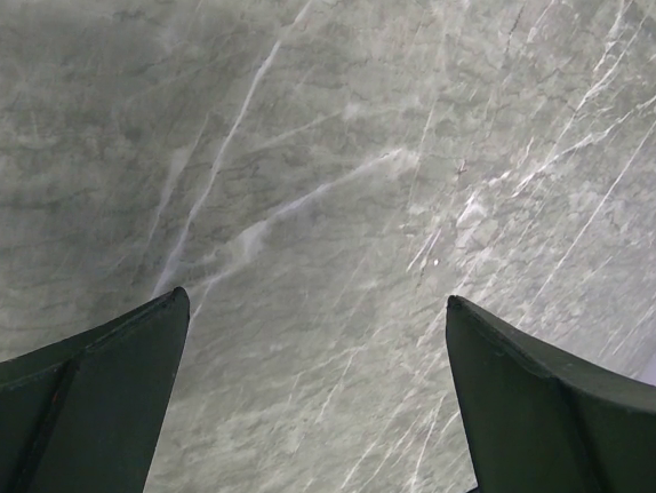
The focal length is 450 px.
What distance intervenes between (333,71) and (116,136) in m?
0.082

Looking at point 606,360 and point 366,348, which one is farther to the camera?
point 606,360

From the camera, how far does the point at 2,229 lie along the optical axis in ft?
0.437

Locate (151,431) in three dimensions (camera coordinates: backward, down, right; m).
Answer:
(-0.121, 0.050, -0.048)

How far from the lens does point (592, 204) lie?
340 mm

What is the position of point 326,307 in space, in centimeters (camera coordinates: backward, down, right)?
(-22.3, 3.0, -0.1)

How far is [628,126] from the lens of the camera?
0.320m

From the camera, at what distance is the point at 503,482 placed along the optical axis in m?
0.097

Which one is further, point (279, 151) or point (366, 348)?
point (366, 348)

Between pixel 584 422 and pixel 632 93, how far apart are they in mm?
323

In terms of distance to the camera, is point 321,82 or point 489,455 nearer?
point 489,455

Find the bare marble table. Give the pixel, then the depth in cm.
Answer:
[346,201], 20.3 cm

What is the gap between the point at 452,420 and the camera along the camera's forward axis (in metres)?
0.357

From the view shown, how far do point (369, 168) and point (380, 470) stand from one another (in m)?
0.236

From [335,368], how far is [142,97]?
169mm

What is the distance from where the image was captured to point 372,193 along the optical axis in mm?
209

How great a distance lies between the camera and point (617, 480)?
0.198 feet

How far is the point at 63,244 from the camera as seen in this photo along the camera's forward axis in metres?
0.144
